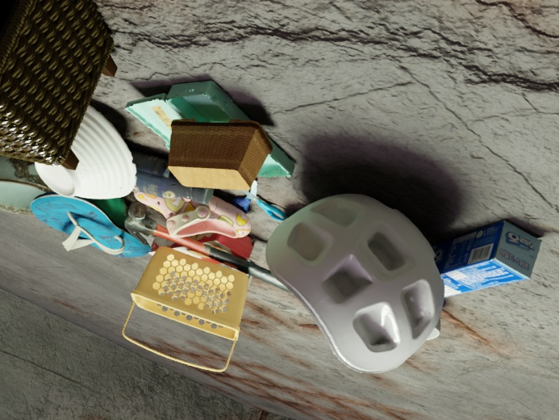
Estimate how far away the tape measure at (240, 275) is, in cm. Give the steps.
Edge pixels: (221, 264), (250, 281)
Physical size across the view ~ 6.2 cm
Size in pixels = sqrt((250 - 221)**2 + (281 - 264)**2) = 34 px
Focal length ~ 740 px
Depth = focal length * physical size / size in pixels = 740 * 6.2 / 34 = 134.9 cm
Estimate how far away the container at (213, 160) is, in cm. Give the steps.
Edge pixels: (168, 152), (270, 152)
Physical size across the view ~ 11.7 cm
Size in pixels = 270 - 168 = 102 px
Depth = focal length * physical size / size in pixels = 740 * 11.7 / 102 = 84.9 cm
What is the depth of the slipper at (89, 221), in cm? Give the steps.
Edge pixels: (31, 202), (149, 251)
Physical size across the view ~ 21.4 cm
Size in pixels = sqrt((149 - 31)**2 + (251 - 202)**2) = 128 px
Depth = focal length * physical size / size in pixels = 740 * 21.4 / 128 = 123.7 cm
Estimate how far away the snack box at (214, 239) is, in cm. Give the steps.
Edge pixels: (152, 248), (254, 244)
Physical size across the view ~ 18.6 cm
Size in pixels = sqrt((254 - 152)**2 + (248 - 244)**2) = 102 px
Depth = focal length * physical size / size in pixels = 740 * 18.6 / 102 = 134.9 cm
